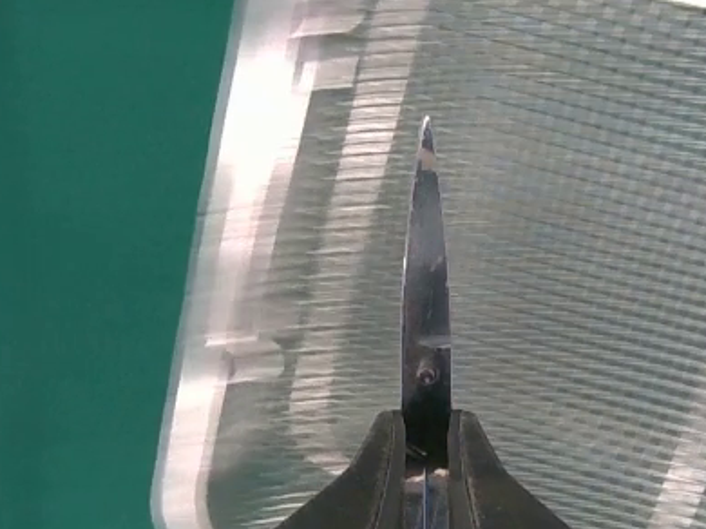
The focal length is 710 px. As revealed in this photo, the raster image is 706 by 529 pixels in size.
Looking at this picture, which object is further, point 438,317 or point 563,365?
point 563,365

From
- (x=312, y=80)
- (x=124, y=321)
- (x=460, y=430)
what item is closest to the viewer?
(x=460, y=430)

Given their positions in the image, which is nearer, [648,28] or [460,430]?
[460,430]

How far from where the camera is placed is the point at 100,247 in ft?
1.029

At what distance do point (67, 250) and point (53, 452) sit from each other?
90 mm

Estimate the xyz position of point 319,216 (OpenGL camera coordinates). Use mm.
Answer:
(-13, 18, -289)

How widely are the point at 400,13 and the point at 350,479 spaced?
0.215 m

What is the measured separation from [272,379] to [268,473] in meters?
0.041

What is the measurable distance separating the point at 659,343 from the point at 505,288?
0.063 meters

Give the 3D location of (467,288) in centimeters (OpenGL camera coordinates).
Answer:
(4.5, -1.0, -27.7)

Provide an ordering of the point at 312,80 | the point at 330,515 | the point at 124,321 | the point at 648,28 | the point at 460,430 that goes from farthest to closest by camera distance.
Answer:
the point at 124,321 → the point at 312,80 → the point at 648,28 → the point at 460,430 → the point at 330,515

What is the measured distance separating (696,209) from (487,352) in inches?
3.75

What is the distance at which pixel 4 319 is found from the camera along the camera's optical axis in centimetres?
32.7

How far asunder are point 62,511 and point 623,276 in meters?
0.266

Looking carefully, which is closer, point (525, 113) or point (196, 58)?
point (525, 113)

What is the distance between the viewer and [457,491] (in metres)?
0.096

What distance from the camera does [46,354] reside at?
323 millimetres

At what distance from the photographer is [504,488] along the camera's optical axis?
0.095 metres

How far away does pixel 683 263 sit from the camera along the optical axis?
25.7 centimetres

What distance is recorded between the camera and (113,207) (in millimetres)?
311

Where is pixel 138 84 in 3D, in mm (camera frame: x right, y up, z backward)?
(-85, 71, -304)

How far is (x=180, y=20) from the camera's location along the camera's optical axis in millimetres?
298

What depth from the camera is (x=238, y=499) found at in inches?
11.84
